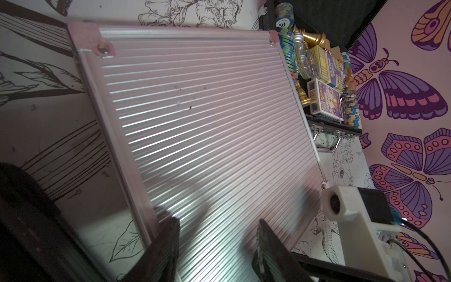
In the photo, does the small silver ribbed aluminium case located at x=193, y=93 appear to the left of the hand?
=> yes
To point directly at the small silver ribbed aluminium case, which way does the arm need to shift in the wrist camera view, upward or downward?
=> up
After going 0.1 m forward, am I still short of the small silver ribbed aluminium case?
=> no
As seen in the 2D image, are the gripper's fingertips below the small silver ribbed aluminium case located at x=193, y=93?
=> yes
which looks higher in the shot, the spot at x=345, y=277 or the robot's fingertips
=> the robot's fingertips
